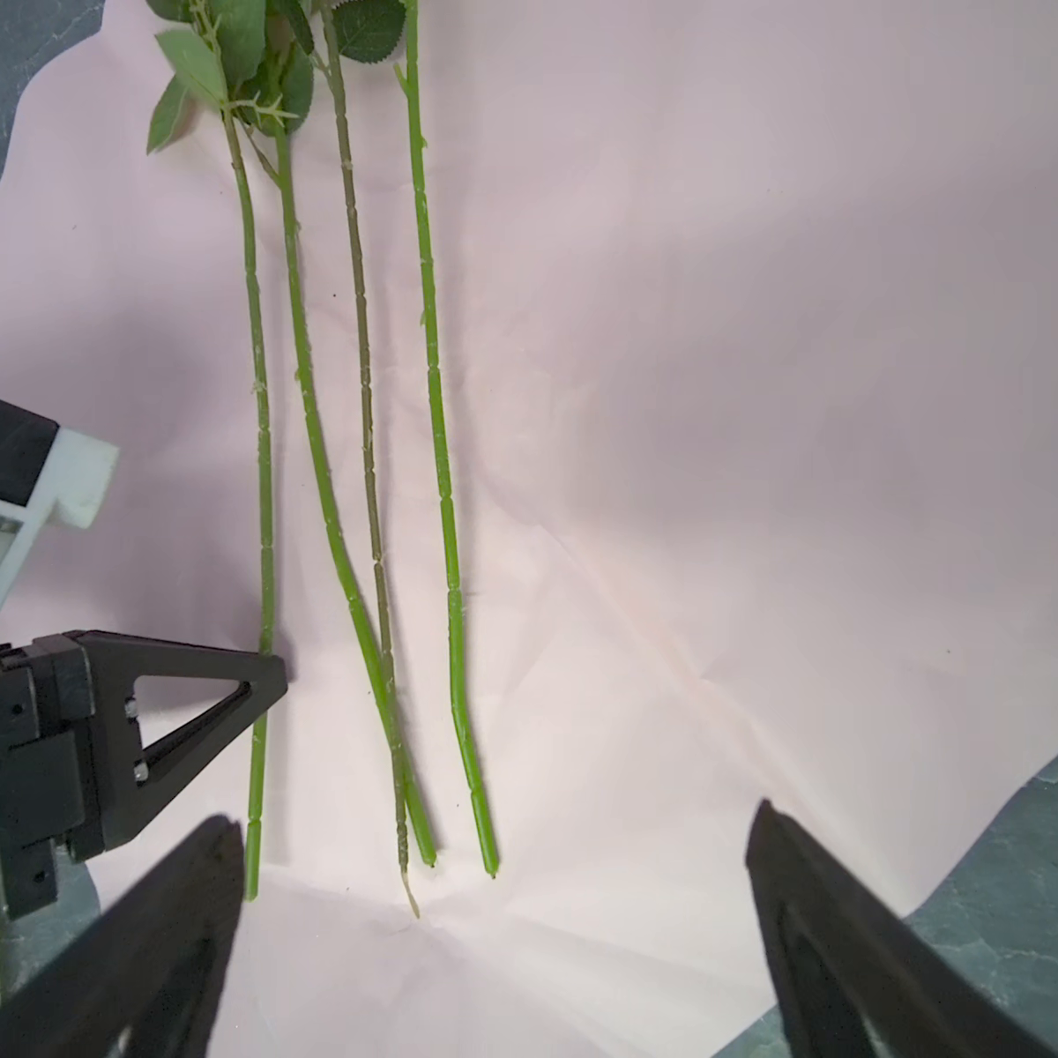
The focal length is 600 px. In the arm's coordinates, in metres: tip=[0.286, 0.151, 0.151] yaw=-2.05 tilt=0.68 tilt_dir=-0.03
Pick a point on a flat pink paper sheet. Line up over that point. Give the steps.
Flat pink paper sheet: at (832, 368)
Going straight down, the gripper lands at: (609, 704)
Error right in the picture ≈ 0.082 m
Error up in the picture ≈ 0.111 m
Picture right, in the arm's axes = (cos(yaw), sin(yaw)) = (cos(-2.05), sin(-2.05)) = (-0.461, -0.887)
Picture up, in the arm's axes = (-sin(yaw), cos(yaw)) = (0.887, -0.461)
Move = error right × picture right + error up × picture up = 0.082 × (-0.461, -0.887) + 0.111 × (0.887, -0.461) = (0.061, -0.124) m
Target = tip + move = (0.286, 0.151) + (0.061, -0.124) = (0.347, 0.027) m
Distance to move = √(0.061² + (-0.124)²) = 0.138 m
Lined up already (within 0.02 m)? 0.138 ≥ 0.02, so no
